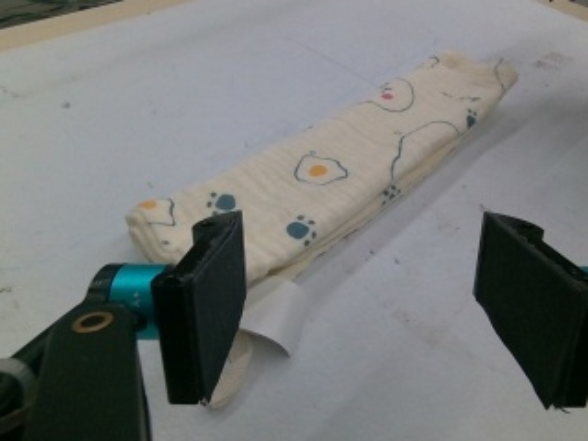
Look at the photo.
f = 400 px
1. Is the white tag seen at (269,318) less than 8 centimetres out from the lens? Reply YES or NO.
NO
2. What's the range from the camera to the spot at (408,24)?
Approximately 40.4 centimetres.
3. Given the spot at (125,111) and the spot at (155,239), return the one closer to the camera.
The spot at (155,239), it seems.
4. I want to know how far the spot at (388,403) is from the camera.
Around 16.3 centimetres.
